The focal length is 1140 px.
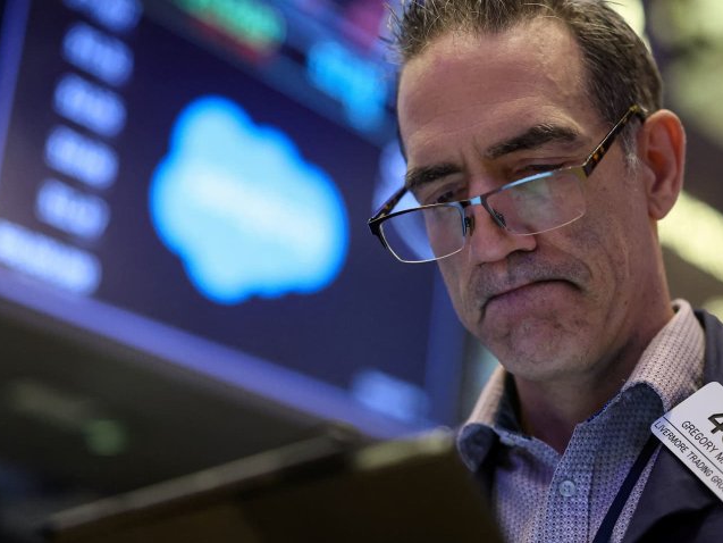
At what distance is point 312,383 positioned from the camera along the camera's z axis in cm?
307

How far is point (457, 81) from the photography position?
1.36 meters

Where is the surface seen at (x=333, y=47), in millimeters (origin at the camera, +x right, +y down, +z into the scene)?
(-82, -646, 3292)

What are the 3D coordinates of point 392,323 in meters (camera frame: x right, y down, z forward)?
(0.09, 0.15, 3.34)

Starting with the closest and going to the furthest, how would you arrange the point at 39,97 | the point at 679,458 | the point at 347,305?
1. the point at 679,458
2. the point at 39,97
3. the point at 347,305

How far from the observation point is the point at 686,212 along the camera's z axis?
3.47 m

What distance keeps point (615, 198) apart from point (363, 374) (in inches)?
76.5

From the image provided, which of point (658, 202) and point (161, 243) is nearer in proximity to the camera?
point (658, 202)

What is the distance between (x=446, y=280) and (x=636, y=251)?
23cm

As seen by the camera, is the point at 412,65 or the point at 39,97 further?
the point at 39,97

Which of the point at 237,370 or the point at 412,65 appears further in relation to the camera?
the point at 237,370

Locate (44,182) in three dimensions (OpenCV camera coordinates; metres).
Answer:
(-0.73, -0.21, 2.63)

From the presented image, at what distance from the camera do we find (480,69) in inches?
53.3

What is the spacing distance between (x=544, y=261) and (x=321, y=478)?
0.48 m

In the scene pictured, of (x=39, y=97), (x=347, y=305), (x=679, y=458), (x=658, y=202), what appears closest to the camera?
(x=679, y=458)

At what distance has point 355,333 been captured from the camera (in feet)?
10.5

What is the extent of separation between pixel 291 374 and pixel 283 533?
2.09m

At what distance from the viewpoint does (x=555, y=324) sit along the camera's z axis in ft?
4.12

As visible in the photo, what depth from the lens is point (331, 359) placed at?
3132mm

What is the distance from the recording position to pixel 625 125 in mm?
1350

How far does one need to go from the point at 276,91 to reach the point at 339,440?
2226 millimetres

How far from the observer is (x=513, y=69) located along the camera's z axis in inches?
52.7

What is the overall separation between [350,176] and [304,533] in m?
2.39
